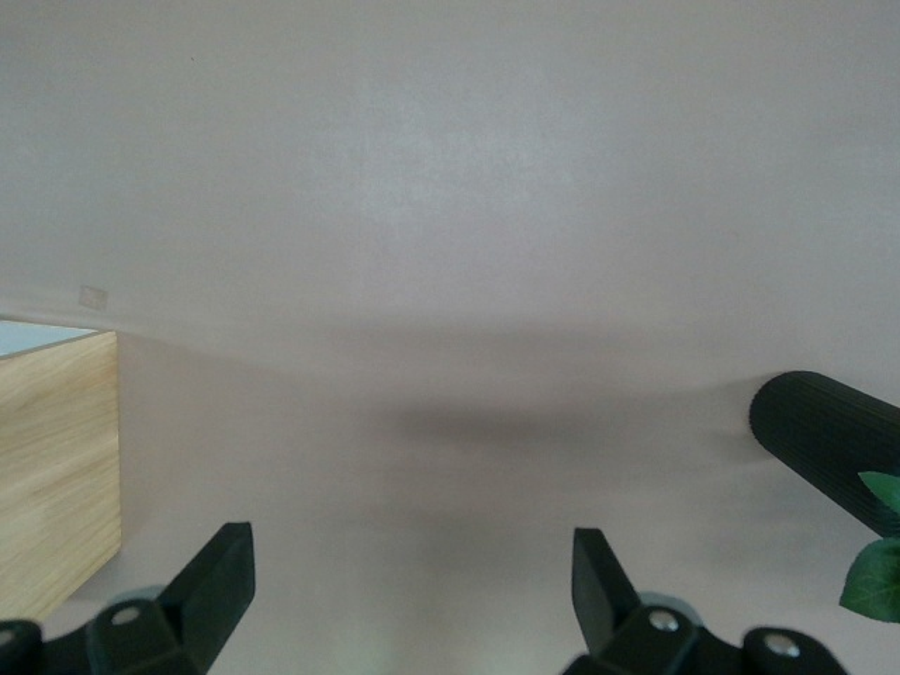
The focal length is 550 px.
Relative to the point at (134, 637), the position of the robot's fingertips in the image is higher.
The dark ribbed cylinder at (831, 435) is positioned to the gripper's right.
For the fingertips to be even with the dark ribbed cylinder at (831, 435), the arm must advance 25.9 cm.
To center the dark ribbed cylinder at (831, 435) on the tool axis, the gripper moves 31.4 cm right and 4.7 cm down.
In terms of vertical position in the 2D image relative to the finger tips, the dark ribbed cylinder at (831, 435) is further up.
